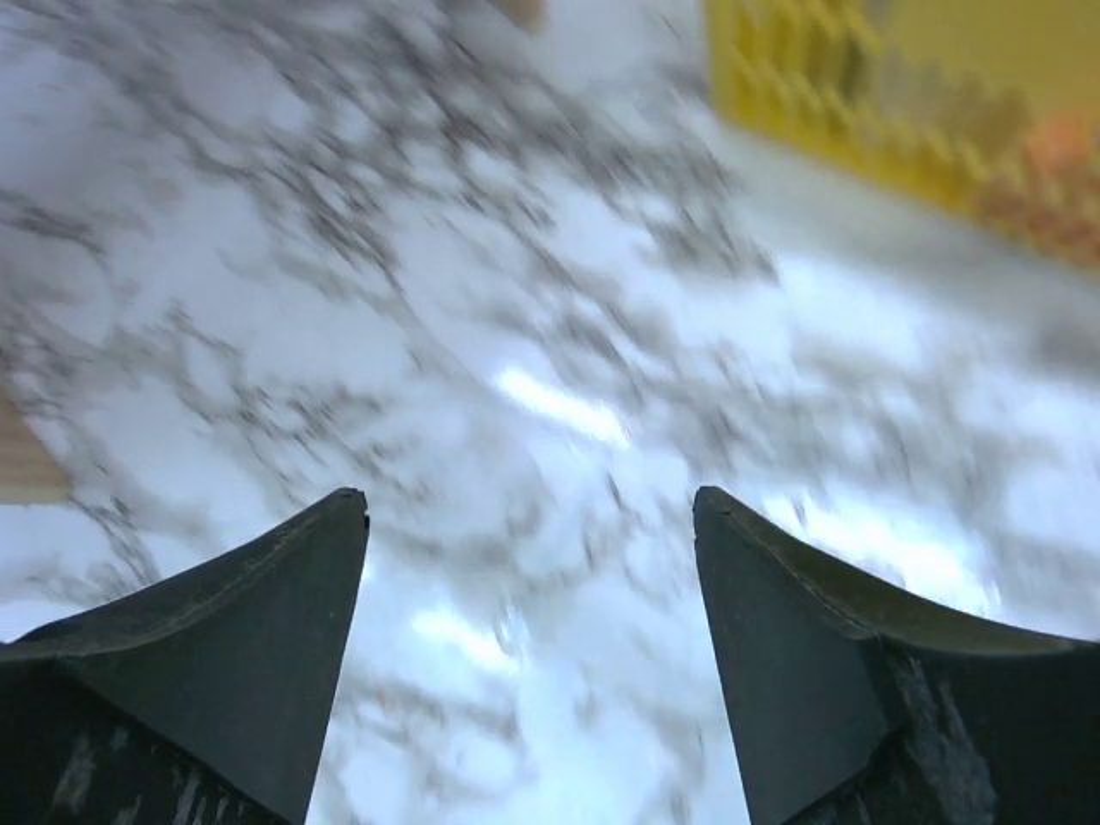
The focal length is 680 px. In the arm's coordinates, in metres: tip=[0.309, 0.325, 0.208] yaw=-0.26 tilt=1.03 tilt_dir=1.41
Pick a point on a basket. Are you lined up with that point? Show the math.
Basket: at (928, 86)
Spot straight below the gripper: (607, 513)
Gap right in the image ≈ 0.135 m
Gap up in the image ≈ 0.160 m
Image right, in the arm's axes = (cos(yaw), sin(yaw)) = (cos(-0.26), sin(-0.26)) = (0.966, -0.257)
Image up, in the arm's axes = (-sin(yaw), cos(yaw)) = (0.257, 0.966)
Move = gap right × image right + gap up × image up = 0.135 × (0.966, -0.257) + 0.160 × (0.257, 0.966) = (0.172, 0.120) m
Target = tip + move = (0.309, 0.325) + (0.172, 0.120) = (0.481, 0.445) m
Length of the move = √(0.172² + 0.120²) = 0.210 m
Lined up (within 0.02 m)? 0.210 ≥ 0.02, so no
